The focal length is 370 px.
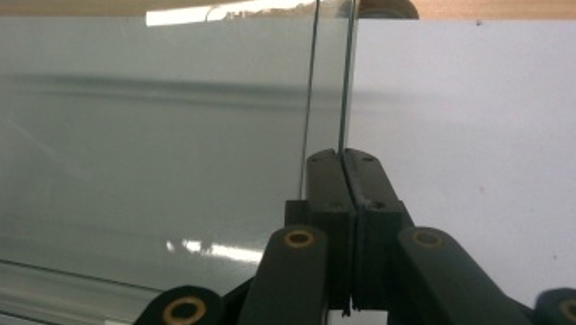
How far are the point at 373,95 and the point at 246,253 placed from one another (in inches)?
3.76

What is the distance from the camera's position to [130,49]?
0.725 ft

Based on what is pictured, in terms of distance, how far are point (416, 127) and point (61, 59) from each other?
21.5 cm

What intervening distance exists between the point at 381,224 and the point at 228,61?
0.152 metres

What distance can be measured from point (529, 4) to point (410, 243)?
205 millimetres

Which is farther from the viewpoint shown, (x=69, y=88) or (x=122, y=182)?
(x=69, y=88)

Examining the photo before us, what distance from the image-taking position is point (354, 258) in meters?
0.077

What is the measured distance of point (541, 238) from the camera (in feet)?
0.457

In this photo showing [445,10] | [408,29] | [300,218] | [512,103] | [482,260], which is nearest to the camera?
[300,218]

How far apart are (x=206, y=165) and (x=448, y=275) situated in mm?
138

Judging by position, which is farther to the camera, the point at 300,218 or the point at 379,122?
the point at 379,122

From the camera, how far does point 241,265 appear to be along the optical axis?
0.157 meters

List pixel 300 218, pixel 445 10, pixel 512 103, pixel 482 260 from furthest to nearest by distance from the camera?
pixel 445 10, pixel 512 103, pixel 482 260, pixel 300 218

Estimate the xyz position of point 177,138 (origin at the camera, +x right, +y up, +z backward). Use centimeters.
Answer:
(-5.6, 1.2, -18.9)

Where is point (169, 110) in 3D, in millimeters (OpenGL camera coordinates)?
(-62, 28, -197)

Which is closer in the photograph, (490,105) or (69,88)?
(490,105)

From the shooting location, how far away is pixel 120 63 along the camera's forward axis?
0.218 m

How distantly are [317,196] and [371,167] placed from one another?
25 millimetres

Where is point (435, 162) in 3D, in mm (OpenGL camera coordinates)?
(66, 0, -159)

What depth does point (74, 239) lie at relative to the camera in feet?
0.602

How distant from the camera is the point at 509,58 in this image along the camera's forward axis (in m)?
0.170

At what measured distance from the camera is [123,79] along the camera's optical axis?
0.697ft

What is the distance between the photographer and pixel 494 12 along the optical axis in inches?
8.06
